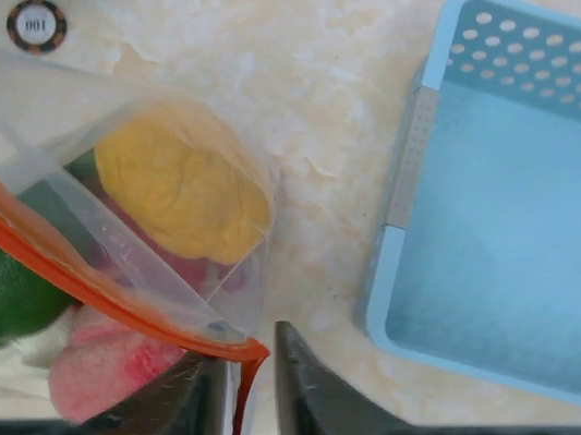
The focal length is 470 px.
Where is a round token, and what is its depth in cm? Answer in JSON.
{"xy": [37, 22], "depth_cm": 32.4}
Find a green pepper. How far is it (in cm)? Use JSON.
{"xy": [3, 295], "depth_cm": 19.4}
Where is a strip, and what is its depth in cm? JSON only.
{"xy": [20, 246], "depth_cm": 8.9}
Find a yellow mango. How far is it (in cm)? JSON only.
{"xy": [178, 191], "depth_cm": 20.5}
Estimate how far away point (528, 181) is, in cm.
34.1
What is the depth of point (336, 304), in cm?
32.6
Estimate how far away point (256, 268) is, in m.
0.32
